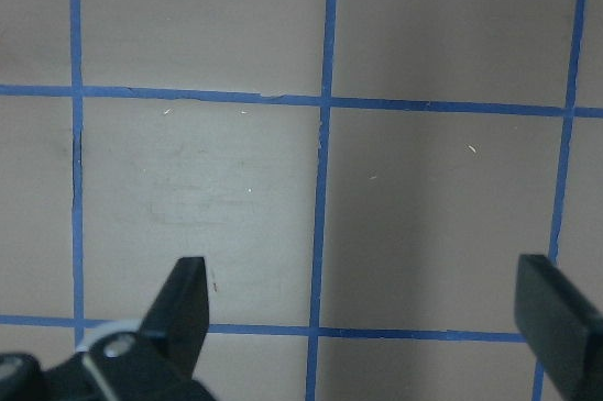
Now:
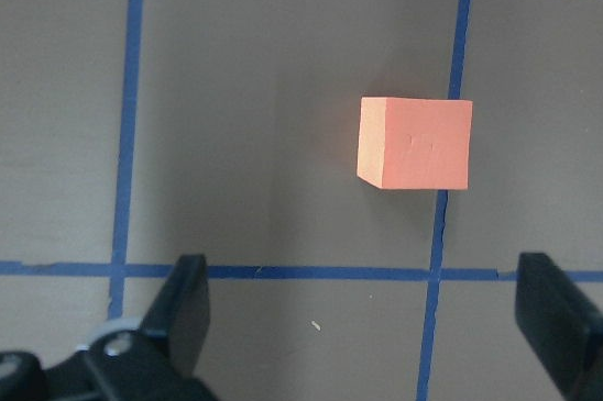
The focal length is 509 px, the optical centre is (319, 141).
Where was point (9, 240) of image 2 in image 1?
[284, 76]
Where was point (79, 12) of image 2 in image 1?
out of view
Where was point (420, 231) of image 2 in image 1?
[559, 73]
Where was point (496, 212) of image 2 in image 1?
out of view
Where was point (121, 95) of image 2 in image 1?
out of view
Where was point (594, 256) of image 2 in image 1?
out of view
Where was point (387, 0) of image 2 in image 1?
out of view
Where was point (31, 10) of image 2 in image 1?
out of view
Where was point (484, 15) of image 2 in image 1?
out of view
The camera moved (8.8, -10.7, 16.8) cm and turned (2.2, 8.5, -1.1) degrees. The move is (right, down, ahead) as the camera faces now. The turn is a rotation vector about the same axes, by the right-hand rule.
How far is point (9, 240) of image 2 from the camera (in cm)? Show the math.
Same point in image 1: (284, 76)
Lens distortion: small
Without the rotation = (284, 76) rotated by (-2.2, -8.5, 1.1) degrees = (208, 93)
Parallax in x = 208 - 9 = 199 px
Pixels from centre = 208 - 319 = -111 px
Depth = (focal length × move right - pixels from centre × move ahead) / parallax = (509 × 8.8 - (-111) × 16.8) / 199 = (4479.2 - (-1864.8)) / 199 = 6344 / 199 = 31.9 cm
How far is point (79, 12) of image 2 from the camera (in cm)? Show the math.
Same point in image 1: out of view, so can't triangulate
Estimated depth ≈ 31.9 cm
